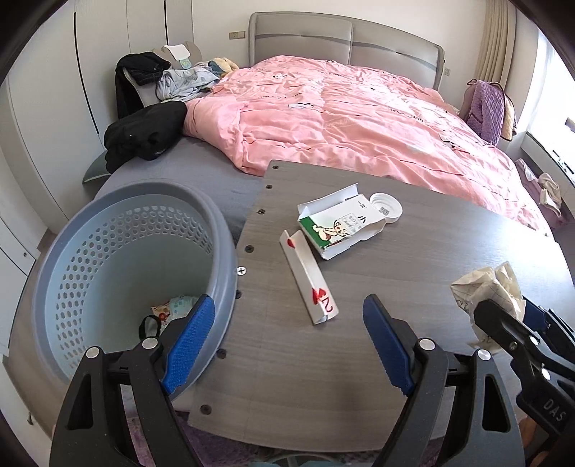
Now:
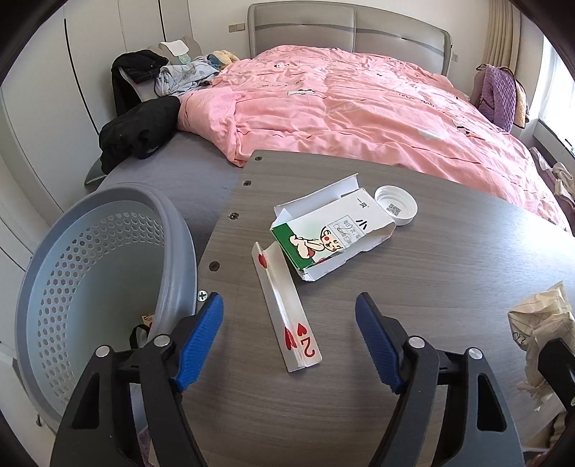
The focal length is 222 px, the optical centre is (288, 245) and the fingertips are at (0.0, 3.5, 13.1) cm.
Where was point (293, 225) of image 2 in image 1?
[314, 218]
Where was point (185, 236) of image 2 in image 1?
[225, 226]
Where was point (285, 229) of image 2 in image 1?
[308, 220]
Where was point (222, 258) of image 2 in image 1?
[255, 243]
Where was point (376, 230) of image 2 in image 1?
[372, 223]
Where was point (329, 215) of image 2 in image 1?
[339, 212]
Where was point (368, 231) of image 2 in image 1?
[367, 224]
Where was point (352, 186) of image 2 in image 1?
[353, 192]
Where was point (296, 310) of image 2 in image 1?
[317, 278]
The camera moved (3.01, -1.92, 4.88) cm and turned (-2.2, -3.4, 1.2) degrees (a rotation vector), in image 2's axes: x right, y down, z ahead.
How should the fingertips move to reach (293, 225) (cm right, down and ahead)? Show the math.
Same point in image 1: (314, 218)
Lens distortion: small
Corrected for the turn = (314, 218) rotated by (2.2, 3.4, -1.2) degrees = (327, 208)
Disparity in x = 327 − 293 = 34 px
Pixels from centre = 327 − 288 = 39 px
Depth = (focal length × move right − pixels from centre × move ahead) / disparity = (222 × 3.01 − 39 × 4.88) / 34 = (668.22 − 190.32) / 34 = 477.9 / 34 = 14.1 cm
Right of the camera = (x − centre x) × depth / focal length = (293 − 288) × 14.1 / 222 = 0.3 cm
Down from the camera = (y − centre y) × depth / focal length = (225 − 245) × 14.1 / 222 = -1.3 cm
Offset = (right, down, depth) − fingertips = (0.3, -1.3, 14.1) − (0.0, 3.5, 13.1) = (0.3, -4.8, 1.0) cm
Between the fingers? no
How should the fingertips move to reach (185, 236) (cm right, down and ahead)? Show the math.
Same point in image 1: (225, 226)
Lens distortion: too large to triangulate
Estimated depth ≈ 15.0 cm
Right of the camera ≈ -7.6 cm
Down from the camera ≈ -0.7 cm
Offset = (right, down, depth) − fingertips = (-7.6, -0.7, 15.0) − (0.0, 3.5, 13.1) = (-7.6, -4.2, 1.9) cm
Between the fingers? no
